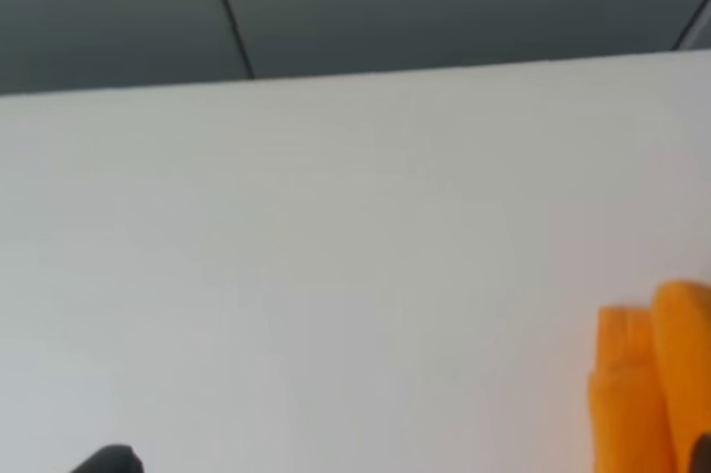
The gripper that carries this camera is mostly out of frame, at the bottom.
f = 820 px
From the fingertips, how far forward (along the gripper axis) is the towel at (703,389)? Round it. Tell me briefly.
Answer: The towel at (703,389): 9 inches.
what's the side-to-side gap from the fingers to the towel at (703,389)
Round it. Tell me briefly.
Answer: 6 inches right to line up with the towel at (703,389).
